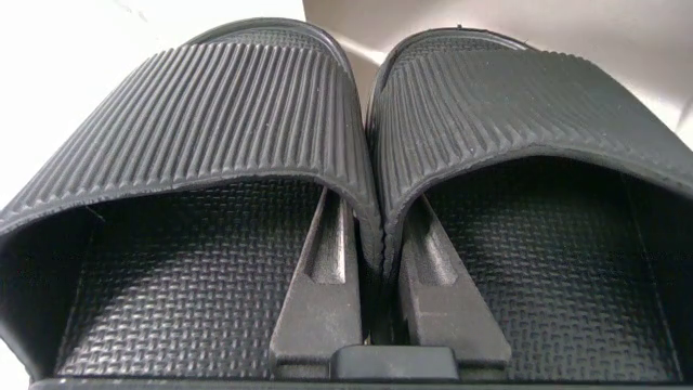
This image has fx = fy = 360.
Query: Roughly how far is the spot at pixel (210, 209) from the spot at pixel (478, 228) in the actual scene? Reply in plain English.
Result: The distance separating the spot at pixel (210, 209) and the spot at pixel (478, 228) is roughly 85 millimeters.
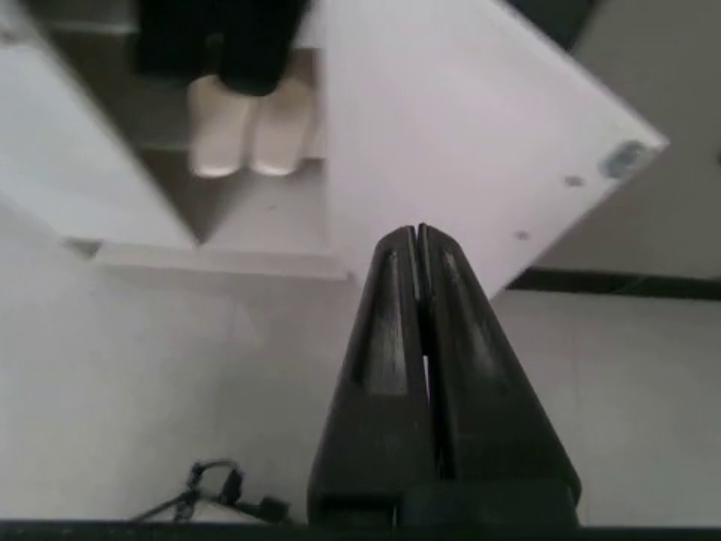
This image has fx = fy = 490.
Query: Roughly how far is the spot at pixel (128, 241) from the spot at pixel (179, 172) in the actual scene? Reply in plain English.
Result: The distance separating the spot at pixel (128, 241) and the spot at pixel (179, 172) is roughly 166 millimeters.
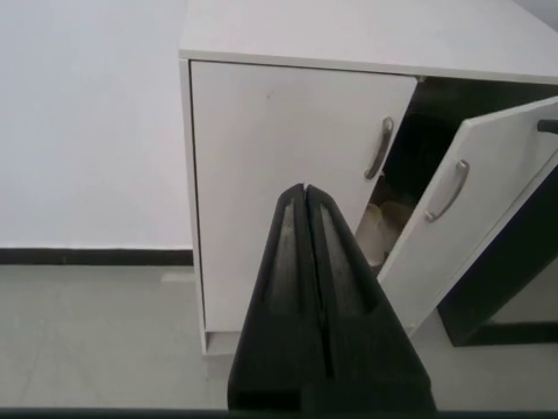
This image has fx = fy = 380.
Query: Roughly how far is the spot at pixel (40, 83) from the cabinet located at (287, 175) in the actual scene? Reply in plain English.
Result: The distance separating the spot at pixel (40, 83) and the cabinet located at (287, 175) is roughly 479 millimeters.
